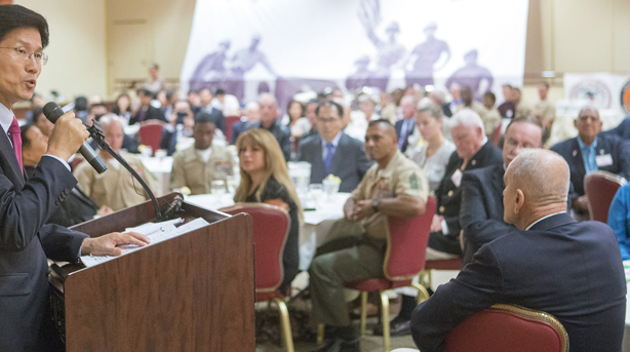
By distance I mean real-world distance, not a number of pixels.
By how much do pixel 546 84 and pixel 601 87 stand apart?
0.96 m

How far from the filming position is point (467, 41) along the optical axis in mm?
12760

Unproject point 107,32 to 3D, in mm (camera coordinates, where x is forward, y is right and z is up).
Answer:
(16915, -5334, 3687)

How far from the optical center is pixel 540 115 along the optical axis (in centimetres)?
879

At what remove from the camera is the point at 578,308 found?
1796mm

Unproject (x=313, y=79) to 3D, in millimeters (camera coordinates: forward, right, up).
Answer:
(14649, -36, 2124)

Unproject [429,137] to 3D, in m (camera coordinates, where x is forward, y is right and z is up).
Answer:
(5.51, 0.94, 0.32)

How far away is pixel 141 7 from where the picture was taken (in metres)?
16.7

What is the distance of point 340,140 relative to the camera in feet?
19.3

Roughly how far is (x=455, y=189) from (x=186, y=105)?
6292 mm

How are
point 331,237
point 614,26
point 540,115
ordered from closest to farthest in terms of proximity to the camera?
point 331,237, point 540,115, point 614,26

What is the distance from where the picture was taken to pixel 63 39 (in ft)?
51.1

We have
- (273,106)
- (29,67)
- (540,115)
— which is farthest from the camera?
(540,115)

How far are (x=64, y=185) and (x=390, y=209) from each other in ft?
8.14

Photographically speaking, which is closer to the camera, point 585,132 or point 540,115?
point 585,132

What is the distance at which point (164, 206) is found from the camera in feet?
6.21

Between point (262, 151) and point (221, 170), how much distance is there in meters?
1.17

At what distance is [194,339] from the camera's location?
1593 mm

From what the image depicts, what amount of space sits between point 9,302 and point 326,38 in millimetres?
13536

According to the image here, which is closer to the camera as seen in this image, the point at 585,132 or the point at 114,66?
the point at 585,132

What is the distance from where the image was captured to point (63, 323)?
1491mm

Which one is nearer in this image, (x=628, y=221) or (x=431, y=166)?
(x=628, y=221)

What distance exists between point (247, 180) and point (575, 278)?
249 centimetres
